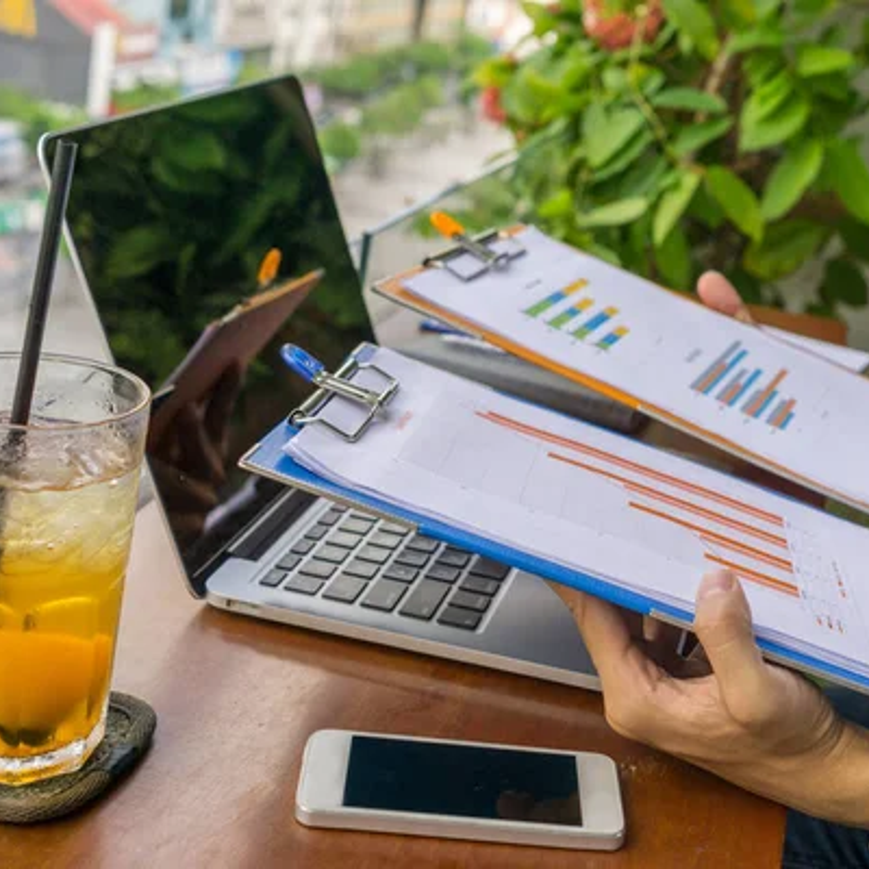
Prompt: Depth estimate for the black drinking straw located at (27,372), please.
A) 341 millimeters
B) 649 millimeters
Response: B) 649 millimeters

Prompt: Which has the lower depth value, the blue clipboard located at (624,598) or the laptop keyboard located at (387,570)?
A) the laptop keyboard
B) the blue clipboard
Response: B) the blue clipboard

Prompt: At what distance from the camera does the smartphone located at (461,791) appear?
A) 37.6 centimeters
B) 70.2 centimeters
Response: B) 70.2 centimeters

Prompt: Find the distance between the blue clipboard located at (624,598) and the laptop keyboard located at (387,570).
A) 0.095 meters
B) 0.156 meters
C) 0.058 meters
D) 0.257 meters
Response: B) 0.156 meters

